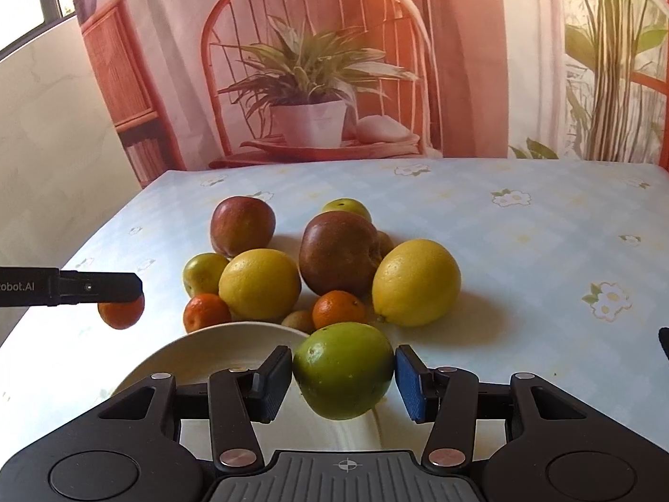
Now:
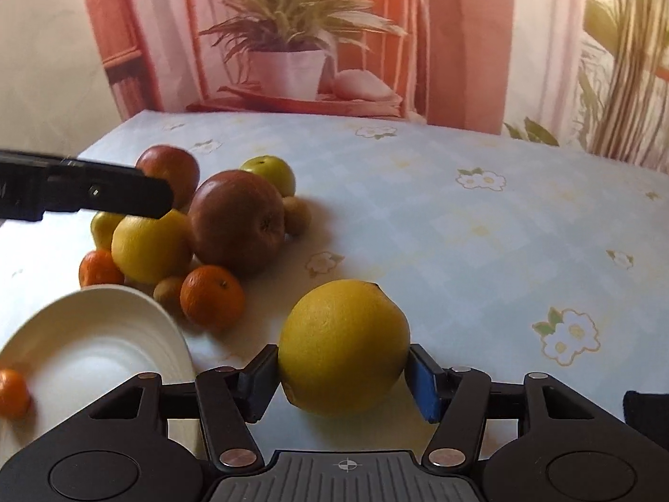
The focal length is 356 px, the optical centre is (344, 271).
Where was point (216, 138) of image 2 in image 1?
[264, 189]
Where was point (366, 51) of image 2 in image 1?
[383, 97]
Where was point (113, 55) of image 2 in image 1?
[127, 118]
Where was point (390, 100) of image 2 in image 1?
[409, 139]
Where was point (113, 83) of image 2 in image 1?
[128, 146]
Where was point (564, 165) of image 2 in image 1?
[569, 175]
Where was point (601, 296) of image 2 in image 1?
[623, 270]
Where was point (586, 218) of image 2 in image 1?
[597, 214]
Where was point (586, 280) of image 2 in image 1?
[608, 260]
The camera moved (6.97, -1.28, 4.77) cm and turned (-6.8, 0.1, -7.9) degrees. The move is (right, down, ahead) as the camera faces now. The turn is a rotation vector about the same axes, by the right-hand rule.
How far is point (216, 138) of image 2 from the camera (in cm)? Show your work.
In image 1: (264, 189)
Lens distortion: too large to triangulate
Depth ≈ 39.9 cm
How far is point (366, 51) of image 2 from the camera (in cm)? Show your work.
In image 1: (383, 97)
Lens distortion: too large to triangulate
Depth ≈ 42.2 cm
